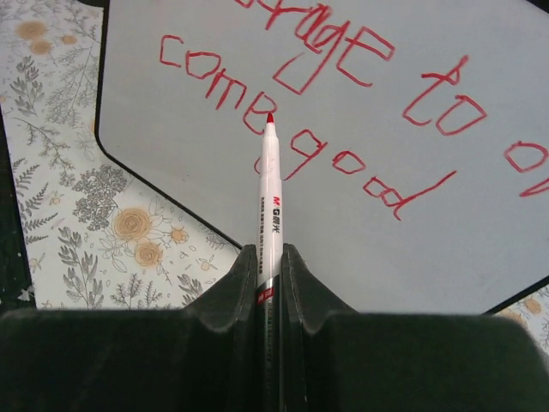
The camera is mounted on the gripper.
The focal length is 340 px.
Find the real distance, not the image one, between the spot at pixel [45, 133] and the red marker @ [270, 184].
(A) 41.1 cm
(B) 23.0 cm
(A) 41.1 cm
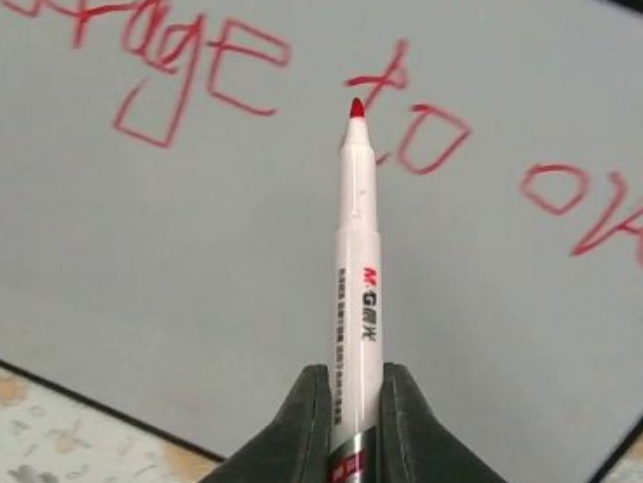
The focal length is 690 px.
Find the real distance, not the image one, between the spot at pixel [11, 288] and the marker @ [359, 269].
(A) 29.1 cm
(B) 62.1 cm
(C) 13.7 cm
(A) 29.1 cm
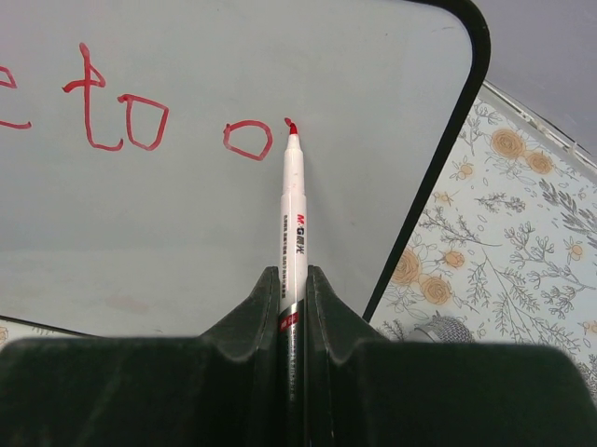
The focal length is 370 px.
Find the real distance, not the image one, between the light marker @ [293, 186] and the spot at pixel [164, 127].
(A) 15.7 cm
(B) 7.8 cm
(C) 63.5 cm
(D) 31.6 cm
(B) 7.8 cm
